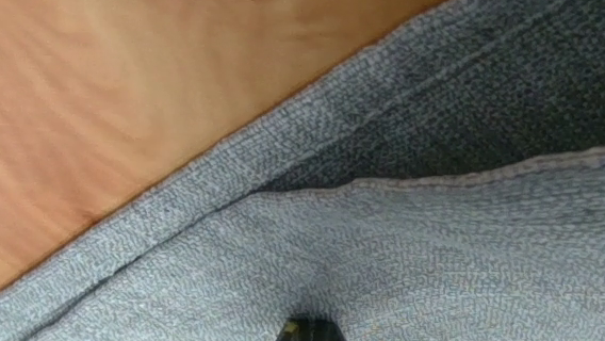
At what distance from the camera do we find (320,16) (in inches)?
3.63

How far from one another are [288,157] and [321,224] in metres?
0.015

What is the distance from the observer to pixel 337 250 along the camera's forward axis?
0.124 meters

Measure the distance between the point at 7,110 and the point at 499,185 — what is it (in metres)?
0.076

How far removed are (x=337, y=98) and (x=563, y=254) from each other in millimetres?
47

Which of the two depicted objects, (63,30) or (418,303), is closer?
(63,30)

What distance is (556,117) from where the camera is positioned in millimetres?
99

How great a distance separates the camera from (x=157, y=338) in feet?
0.491

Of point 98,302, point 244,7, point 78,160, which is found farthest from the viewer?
point 98,302

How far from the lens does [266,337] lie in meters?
0.146

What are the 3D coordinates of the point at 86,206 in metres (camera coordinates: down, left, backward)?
(0.007, 0.038, -0.124)

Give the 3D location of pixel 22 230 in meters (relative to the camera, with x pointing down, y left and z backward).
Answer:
(0.011, 0.052, -0.130)

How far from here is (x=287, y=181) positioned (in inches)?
4.47

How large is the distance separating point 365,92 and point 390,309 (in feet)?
0.175

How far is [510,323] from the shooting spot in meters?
0.132

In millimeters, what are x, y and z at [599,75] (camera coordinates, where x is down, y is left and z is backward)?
(-13, -40, -93)

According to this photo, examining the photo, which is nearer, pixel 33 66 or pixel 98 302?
pixel 33 66

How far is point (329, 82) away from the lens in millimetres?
99

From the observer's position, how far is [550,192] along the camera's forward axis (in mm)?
103

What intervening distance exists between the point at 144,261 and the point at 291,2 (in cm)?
6.3

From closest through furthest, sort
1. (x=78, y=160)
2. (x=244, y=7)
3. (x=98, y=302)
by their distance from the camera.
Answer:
1. (x=244, y=7)
2. (x=78, y=160)
3. (x=98, y=302)
